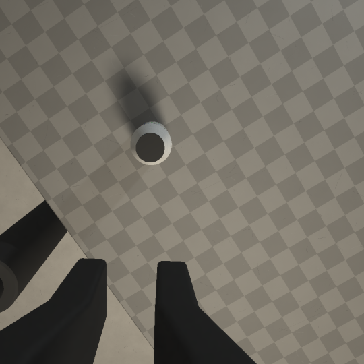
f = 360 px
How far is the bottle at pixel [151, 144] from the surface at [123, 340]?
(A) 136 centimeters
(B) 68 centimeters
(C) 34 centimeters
(A) 136 centimeters
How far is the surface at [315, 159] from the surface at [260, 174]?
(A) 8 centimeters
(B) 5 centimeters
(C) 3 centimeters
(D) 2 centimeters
(A) 8 centimeters
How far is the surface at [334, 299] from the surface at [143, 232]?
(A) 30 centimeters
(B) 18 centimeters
(A) 30 centimeters
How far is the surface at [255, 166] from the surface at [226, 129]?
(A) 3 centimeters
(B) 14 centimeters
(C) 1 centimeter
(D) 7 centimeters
(D) 7 centimeters
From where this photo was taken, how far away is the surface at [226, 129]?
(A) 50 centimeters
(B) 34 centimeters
(A) 50 centimeters
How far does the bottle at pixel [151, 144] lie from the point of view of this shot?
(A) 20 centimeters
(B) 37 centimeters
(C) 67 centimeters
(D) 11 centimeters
(B) 37 centimeters
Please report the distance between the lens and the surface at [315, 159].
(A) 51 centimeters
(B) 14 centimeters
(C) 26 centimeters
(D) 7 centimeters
(A) 51 centimeters
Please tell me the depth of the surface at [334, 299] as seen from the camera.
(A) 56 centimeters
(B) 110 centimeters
(A) 56 centimeters
